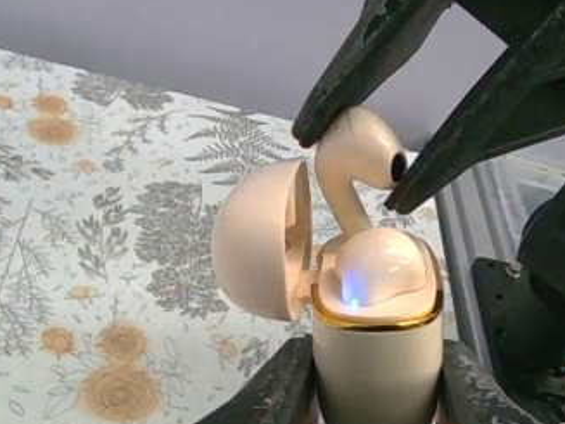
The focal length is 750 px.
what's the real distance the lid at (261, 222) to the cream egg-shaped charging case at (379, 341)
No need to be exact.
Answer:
0.03 m.
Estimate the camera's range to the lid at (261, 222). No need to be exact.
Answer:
0.12 m.
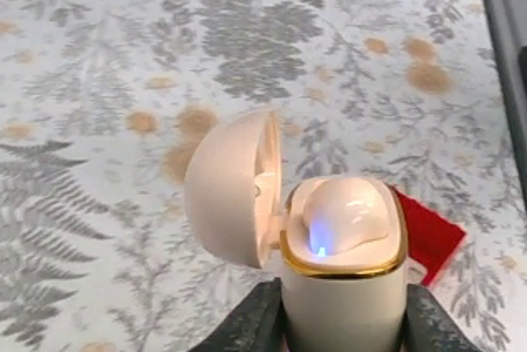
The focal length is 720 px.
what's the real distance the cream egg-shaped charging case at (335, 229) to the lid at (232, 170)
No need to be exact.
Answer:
0.02 m.
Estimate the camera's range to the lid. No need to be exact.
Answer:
0.12 m.
